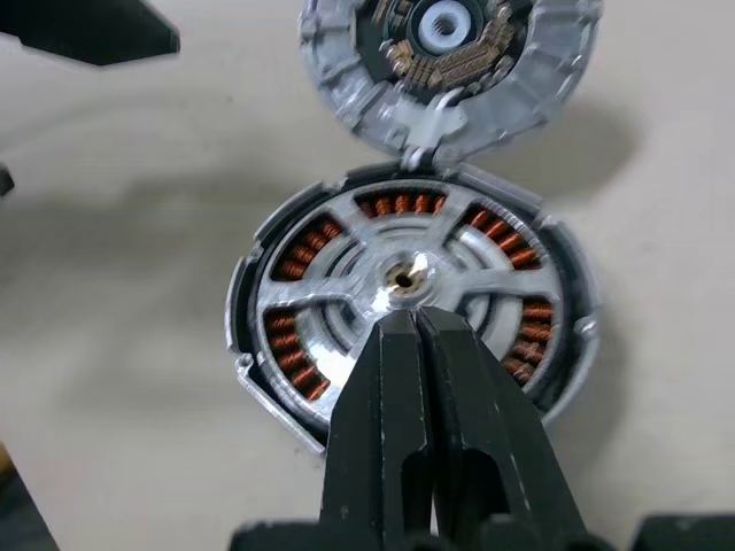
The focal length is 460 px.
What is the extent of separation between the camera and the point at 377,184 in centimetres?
14.0

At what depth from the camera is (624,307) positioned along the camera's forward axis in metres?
0.139

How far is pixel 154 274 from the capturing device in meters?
0.161

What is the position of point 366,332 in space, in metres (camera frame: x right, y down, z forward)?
(0.002, 0.015, 0.117)

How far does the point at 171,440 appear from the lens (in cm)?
12.6

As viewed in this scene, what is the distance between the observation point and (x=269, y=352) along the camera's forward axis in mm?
115

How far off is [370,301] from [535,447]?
0.214ft

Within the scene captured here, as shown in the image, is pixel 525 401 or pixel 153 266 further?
pixel 153 266

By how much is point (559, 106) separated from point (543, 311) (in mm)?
67

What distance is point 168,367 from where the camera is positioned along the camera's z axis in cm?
13.9

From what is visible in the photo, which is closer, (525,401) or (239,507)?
(525,401)

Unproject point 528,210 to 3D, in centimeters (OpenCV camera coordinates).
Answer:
(4.9, -1.9, 13.1)

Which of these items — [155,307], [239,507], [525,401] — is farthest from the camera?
[155,307]

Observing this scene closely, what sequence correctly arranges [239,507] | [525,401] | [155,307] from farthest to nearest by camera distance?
[155,307], [239,507], [525,401]

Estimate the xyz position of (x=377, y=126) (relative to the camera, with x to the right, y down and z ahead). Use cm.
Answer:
(0.5, -4.8, 14.5)

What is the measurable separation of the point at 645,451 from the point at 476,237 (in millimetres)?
72

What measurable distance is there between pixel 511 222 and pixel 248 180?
0.107 meters

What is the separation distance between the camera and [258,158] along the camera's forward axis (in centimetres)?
19.2

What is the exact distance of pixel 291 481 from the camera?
118 millimetres

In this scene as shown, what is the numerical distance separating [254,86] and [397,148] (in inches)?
4.62

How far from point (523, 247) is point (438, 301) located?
3.2 cm

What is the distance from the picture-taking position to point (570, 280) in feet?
0.391
